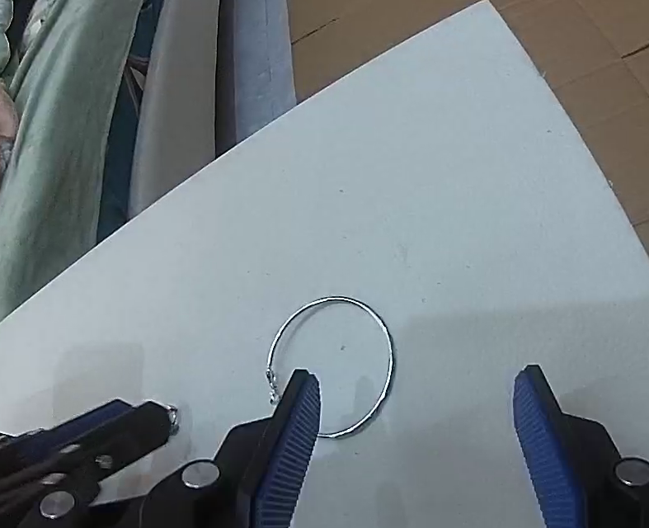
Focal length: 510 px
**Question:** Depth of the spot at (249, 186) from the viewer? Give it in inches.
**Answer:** The camera is 9.5 inches from the spot at (249, 186).

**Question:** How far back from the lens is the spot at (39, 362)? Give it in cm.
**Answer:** It's roughly 30.7 centimetres from the lens.

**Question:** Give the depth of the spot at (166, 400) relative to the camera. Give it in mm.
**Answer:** The depth is 223 millimetres.

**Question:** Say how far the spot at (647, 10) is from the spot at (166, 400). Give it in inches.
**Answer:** It comes to 33.3 inches.

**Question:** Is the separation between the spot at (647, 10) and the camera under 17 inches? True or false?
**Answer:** false

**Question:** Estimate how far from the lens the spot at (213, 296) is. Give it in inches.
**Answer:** Maybe 8.9 inches.

